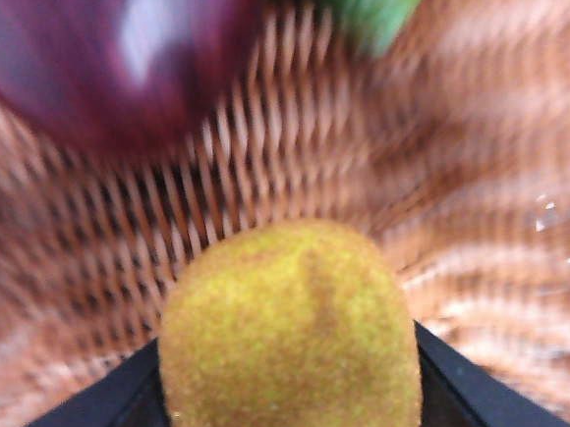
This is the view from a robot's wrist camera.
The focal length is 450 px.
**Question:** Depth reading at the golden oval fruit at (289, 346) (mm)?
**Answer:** Approximately 89 mm.

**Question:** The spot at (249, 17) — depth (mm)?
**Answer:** 106 mm, roughly.

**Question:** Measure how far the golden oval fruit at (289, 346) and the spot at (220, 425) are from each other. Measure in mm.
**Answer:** My estimate is 21 mm.

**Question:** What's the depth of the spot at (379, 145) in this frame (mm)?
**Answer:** The spot at (379, 145) sits about 147 mm away.

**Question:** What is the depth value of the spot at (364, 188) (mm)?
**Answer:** Roughly 150 mm.

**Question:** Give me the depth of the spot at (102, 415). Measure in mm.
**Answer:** About 76 mm from the camera.

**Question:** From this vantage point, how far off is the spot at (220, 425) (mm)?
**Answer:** 89 mm, roughly.

